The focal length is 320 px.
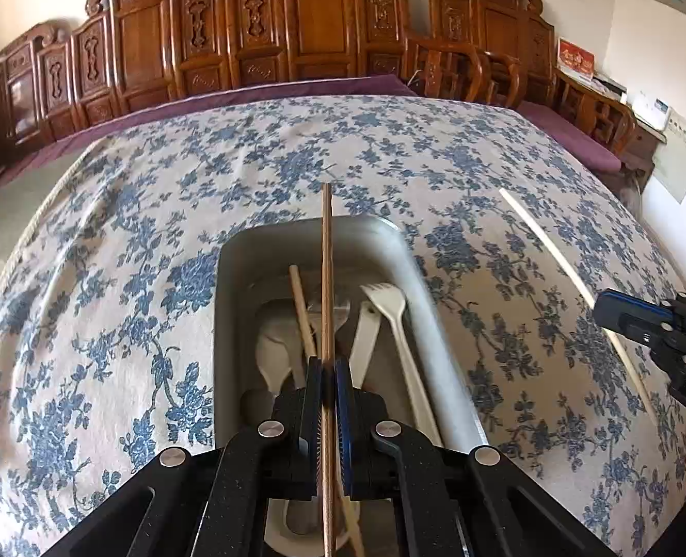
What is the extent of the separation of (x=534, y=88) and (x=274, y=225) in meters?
1.612

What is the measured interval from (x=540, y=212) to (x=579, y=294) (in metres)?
0.130

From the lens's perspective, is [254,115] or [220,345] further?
[254,115]

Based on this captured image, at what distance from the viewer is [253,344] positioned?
0.658 ft

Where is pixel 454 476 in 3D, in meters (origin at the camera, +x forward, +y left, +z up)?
(0.061, -0.027, -0.046)

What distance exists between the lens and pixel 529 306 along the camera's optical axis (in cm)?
24.4

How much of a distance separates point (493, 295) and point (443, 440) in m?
0.135

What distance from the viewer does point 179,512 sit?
0.145 feet

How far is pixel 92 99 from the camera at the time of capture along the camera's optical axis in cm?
85.5

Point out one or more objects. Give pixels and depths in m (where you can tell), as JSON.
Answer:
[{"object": "dark brown chopstick", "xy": [327, 267]}, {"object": "pale chopstick", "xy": [301, 311], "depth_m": 0.205}, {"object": "white spoon", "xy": [273, 350], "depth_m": 0.191}, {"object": "white fork", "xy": [389, 301], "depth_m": 0.215}, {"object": "grey utensil box", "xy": [232, 298], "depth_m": 0.199}]

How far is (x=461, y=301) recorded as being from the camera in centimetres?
24.4

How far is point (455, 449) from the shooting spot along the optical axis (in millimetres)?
151

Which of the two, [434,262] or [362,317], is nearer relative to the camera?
[362,317]

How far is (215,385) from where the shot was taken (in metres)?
0.138

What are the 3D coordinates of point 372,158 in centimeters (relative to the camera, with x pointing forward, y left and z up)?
(38.8, -3.9, 15.4)

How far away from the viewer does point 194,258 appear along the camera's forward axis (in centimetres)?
26.4

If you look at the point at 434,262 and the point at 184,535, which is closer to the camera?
the point at 184,535

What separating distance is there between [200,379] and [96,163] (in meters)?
0.474
